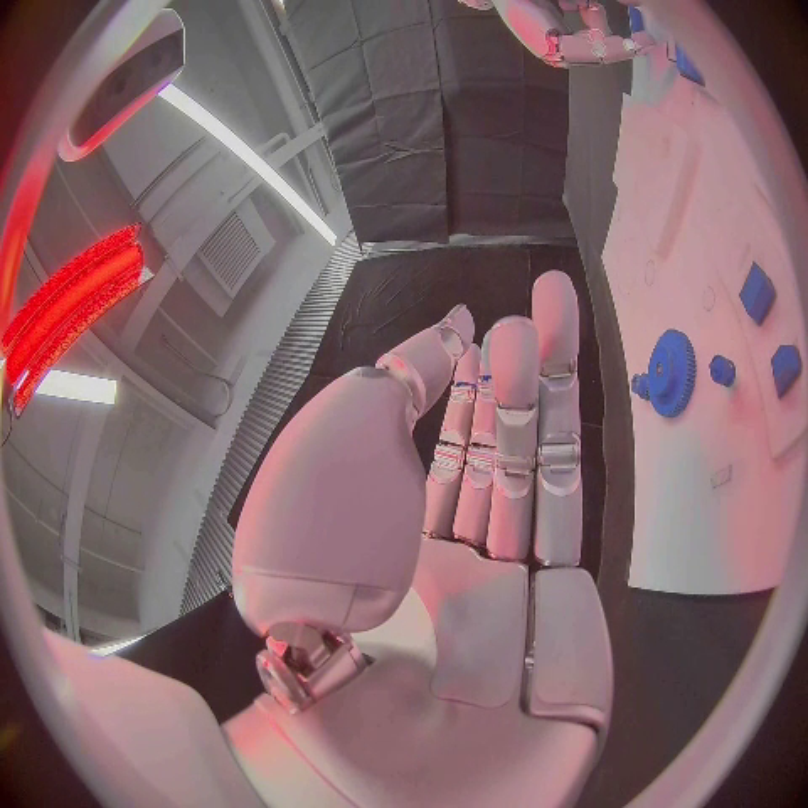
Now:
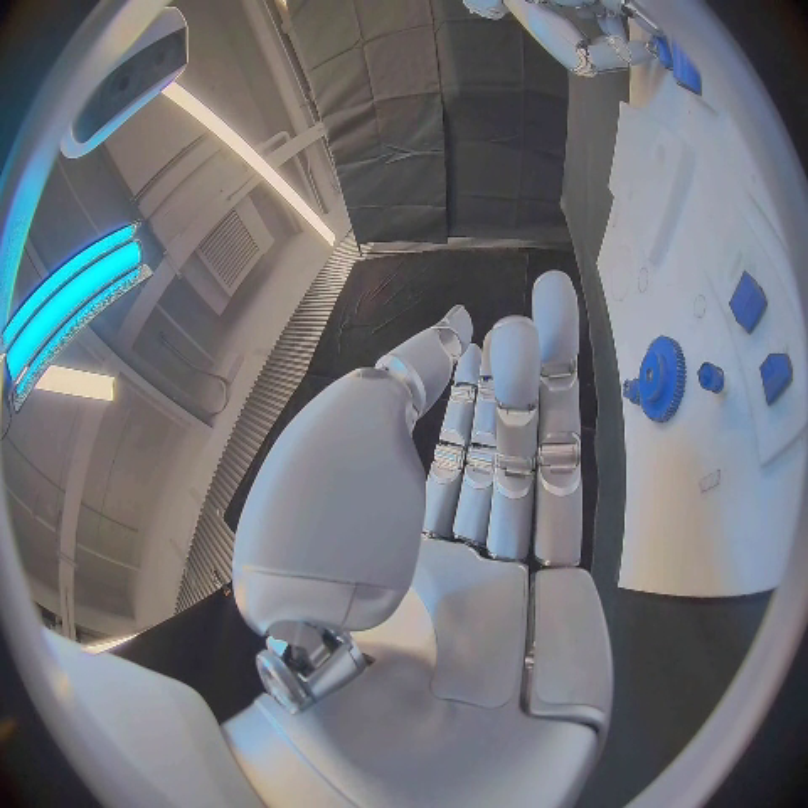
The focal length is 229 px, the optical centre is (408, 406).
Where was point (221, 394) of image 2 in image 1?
[224, 396]
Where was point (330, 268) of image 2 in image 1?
[332, 268]
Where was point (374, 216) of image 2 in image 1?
[375, 215]
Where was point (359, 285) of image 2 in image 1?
[360, 284]
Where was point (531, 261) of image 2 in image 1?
[533, 258]
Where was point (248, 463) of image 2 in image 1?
[251, 465]
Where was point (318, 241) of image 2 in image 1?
[320, 242]
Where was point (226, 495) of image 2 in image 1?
[229, 497]
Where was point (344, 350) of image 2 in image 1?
[346, 351]
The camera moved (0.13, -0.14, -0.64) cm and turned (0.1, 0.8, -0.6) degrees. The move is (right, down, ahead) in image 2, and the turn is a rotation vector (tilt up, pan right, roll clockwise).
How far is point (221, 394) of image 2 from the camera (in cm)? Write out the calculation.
In image 1: (224, 396)
Lens distortion: too large to triangulate
Depth ~ 131.7 cm
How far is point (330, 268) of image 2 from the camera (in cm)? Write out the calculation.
In image 1: (332, 268)
Lens distortion: too large to triangulate
Depth ~ 155.3 cm
